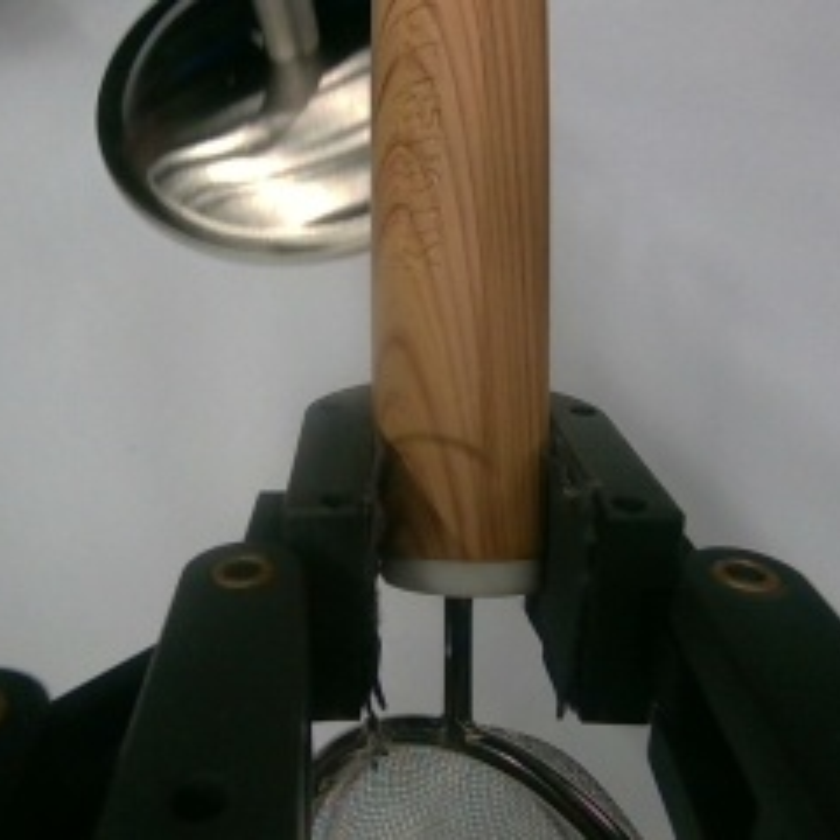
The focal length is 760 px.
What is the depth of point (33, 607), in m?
0.209
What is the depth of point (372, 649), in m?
0.080
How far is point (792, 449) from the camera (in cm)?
20.8
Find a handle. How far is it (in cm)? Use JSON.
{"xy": [460, 47], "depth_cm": 8.8}
